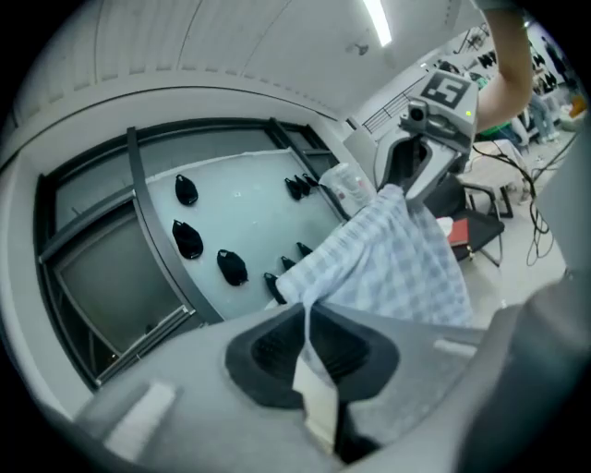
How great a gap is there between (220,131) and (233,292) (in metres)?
1.609

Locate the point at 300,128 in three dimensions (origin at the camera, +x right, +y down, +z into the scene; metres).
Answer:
(-0.045, -1.929, 2.228)

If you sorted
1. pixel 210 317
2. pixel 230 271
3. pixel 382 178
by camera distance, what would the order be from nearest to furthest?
pixel 382 178, pixel 210 317, pixel 230 271

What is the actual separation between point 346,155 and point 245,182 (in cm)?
188.4

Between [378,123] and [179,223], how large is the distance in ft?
24.383

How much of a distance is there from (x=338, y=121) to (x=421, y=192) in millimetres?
4065

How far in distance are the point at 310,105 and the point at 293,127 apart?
554 millimetres

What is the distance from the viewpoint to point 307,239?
1296 mm

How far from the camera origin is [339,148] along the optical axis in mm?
2199

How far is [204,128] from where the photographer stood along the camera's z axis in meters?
1.032

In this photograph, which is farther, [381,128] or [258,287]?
[381,128]

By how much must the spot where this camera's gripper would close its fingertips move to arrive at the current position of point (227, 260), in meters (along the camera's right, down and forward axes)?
(-0.460, 0.110, 0.658)

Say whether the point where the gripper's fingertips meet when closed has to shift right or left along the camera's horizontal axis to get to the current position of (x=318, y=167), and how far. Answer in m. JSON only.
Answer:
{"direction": "right", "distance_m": 0.205}

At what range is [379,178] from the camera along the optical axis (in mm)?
151

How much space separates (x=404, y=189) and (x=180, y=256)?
994 mm

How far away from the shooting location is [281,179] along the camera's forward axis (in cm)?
139.4

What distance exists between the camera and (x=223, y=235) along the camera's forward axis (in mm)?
864

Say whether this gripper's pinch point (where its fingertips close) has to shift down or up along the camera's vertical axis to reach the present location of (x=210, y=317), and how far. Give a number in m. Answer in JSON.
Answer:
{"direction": "down", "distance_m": 0.371}

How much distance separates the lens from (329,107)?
94.39 inches

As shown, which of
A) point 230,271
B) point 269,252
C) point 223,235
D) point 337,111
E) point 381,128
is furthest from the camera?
point 381,128

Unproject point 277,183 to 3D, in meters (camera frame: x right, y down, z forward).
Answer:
(-0.256, -0.499, 1.343)

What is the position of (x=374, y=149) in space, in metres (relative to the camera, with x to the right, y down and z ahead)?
(1.151, -1.352, 1.905)

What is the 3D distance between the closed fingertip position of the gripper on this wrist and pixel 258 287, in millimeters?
881

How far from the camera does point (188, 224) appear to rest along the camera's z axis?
747 millimetres

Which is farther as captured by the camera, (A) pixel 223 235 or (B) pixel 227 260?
(A) pixel 223 235

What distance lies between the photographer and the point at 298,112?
5.978ft

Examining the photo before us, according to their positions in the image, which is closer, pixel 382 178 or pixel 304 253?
pixel 382 178
